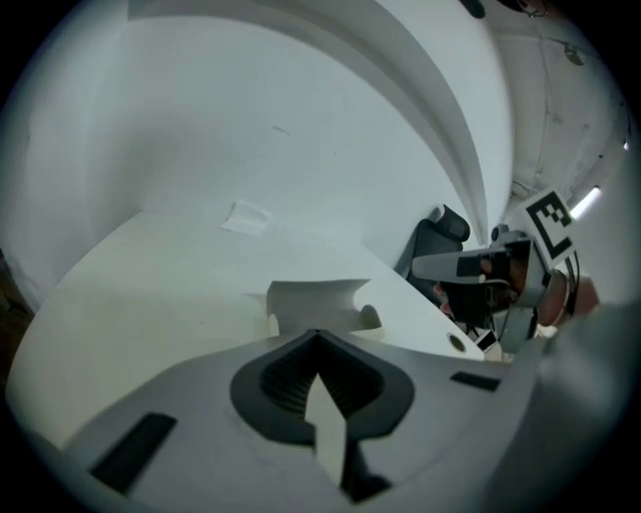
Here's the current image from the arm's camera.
Pixel (332, 230) to pixel (259, 260), how far? In mm, please.
301
Distance from pixel (389, 177) to pixel (234, 143)? In mm, please.
462
Looking at this photo, what's the depth of pixel (389, 177)? In mm, please.
452
